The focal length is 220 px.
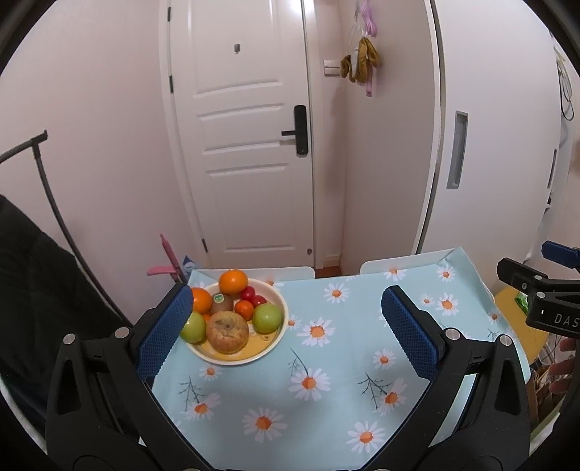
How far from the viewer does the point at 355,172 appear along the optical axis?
1049 mm

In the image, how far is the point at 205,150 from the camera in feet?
3.809

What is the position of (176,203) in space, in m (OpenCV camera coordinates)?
(-0.671, -0.109, 1.210)

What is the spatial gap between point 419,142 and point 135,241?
1088 mm

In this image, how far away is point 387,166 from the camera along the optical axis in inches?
26.43

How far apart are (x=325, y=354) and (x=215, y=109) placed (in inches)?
47.08

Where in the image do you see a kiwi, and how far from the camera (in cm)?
(222,302), 38.0 cm

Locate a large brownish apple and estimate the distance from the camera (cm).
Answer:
[227, 332], 30.0 cm

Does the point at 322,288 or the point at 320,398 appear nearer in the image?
the point at 320,398

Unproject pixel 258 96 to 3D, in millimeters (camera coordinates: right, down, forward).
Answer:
(-160, -654, 1029)

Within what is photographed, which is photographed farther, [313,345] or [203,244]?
[203,244]

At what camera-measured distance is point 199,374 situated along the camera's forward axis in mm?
284

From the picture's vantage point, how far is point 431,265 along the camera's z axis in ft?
1.531

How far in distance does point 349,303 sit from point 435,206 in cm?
32.7

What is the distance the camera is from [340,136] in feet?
3.736

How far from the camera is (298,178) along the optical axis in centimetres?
125.8

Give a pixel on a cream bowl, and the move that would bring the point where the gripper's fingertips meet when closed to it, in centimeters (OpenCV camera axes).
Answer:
(275, 338), offset (-2.2, 15.5, 19.5)

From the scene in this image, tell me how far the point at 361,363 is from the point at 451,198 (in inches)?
17.98

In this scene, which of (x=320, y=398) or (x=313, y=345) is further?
(x=313, y=345)

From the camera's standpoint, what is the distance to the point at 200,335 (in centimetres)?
30.5
